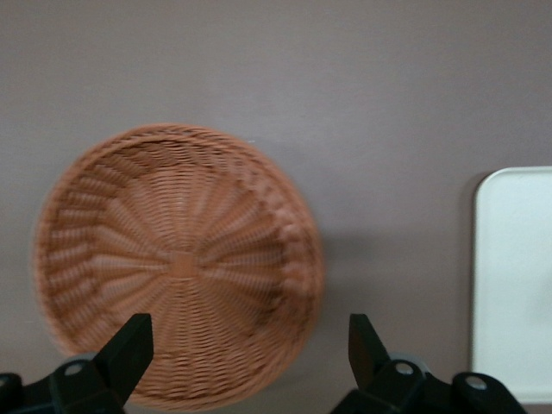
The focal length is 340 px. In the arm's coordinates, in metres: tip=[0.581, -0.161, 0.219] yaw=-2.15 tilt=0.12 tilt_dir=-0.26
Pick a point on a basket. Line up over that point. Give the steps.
Basket: pixel (173, 268)
Going straight down, the gripper lands at: (273, 250)
Gap right in the picture ≈ -0.110 m
Gap up in the picture ≈ -0.020 m
Picture right, in the arm's axes = (cos(yaw), sin(yaw)) = (cos(-2.15), sin(-2.15)) = (-0.547, -0.837)
Picture up, in the arm's axes = (-sin(yaw), cos(yaw)) = (0.837, -0.547)
Move = gap right × picture right + gap up × picture up = -0.110 × (-0.547, -0.837) + (-0.020) × (0.837, -0.547) = (0.043, 0.103) m
Target = tip + move = (0.581, -0.161) + (0.043, 0.103) = (0.624, -0.058) m
Length of the move = √(0.043² + 0.103²) = 0.112 m
Lined up before the move (within 0.02 m)? 0.112 ≥ 0.02, so no
